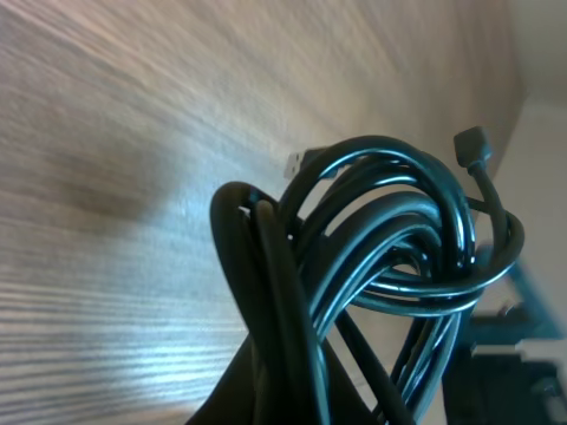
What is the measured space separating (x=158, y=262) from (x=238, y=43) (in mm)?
159

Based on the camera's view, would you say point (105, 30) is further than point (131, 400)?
No

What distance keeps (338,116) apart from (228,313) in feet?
0.68

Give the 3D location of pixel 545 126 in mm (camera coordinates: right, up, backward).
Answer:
(571, 187, -820)

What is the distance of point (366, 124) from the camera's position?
0.40 meters

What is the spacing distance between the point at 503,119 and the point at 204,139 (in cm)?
70.8

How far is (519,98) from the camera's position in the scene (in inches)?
31.09

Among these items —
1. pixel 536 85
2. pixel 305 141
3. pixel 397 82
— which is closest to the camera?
pixel 305 141

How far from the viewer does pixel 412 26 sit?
40.7 cm

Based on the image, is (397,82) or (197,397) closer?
(197,397)

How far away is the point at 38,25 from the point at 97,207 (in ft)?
0.31

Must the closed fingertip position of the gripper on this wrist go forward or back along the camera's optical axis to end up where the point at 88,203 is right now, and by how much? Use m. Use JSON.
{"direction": "forward", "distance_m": 0.124}

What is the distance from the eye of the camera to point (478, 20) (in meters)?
0.53

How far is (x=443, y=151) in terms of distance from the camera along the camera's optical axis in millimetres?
578

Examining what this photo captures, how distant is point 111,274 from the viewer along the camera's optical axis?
0.795 ft

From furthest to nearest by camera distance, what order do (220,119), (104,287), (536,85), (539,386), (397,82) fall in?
(536,85), (397,82), (220,119), (104,287), (539,386)

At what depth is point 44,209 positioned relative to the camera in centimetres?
20.3

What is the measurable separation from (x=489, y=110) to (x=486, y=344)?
1.893 ft

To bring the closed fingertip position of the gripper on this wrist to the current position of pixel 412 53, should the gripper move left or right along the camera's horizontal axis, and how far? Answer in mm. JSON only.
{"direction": "right", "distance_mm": 144}

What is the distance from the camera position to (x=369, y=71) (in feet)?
1.23

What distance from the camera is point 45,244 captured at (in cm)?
20.9

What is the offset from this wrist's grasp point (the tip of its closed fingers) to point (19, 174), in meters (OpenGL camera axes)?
(-0.131, 0.053, -0.095)

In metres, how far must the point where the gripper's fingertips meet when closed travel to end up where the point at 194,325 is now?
0.23

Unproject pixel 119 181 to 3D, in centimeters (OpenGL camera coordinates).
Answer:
(-9.7, 1.9, -22.8)

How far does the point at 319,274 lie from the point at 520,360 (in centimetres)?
19.6

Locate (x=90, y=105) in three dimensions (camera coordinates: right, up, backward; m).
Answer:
(-0.102, 0.057, -0.204)
